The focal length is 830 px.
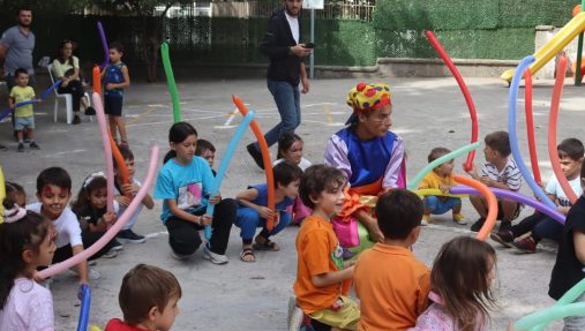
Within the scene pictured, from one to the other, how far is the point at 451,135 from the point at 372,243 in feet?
22.8

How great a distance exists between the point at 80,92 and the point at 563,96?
10.2 metres

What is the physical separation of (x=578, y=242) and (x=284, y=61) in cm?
570

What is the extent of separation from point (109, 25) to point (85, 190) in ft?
63.6

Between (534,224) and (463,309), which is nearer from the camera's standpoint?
(463,309)

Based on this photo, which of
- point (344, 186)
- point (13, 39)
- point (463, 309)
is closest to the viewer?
point (463, 309)

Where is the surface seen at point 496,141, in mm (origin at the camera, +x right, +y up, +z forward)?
(1755, 208, 7069)

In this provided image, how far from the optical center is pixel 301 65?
968 cm

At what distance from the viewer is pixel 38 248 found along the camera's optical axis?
390 centimetres

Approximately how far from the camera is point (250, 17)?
2575 cm

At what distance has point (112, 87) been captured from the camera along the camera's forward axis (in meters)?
11.1

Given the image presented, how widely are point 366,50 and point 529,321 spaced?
22.0m

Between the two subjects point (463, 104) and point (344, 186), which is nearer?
point (344, 186)

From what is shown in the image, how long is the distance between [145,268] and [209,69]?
2272 cm

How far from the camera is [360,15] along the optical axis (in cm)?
2658

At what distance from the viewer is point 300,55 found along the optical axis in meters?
9.34

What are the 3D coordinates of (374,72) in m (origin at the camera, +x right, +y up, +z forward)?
(2.48, 2.82, 24.99)

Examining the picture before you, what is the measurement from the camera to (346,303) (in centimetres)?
484

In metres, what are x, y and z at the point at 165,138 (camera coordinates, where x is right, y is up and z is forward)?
(-1.88, 0.39, 12.29)

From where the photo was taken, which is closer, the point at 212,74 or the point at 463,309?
the point at 463,309

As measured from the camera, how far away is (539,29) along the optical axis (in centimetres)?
2360

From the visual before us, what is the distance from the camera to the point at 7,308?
3.87 metres

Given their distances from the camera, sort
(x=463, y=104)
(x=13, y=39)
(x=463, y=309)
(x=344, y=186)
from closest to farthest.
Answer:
(x=463, y=309) < (x=344, y=186) < (x=13, y=39) < (x=463, y=104)
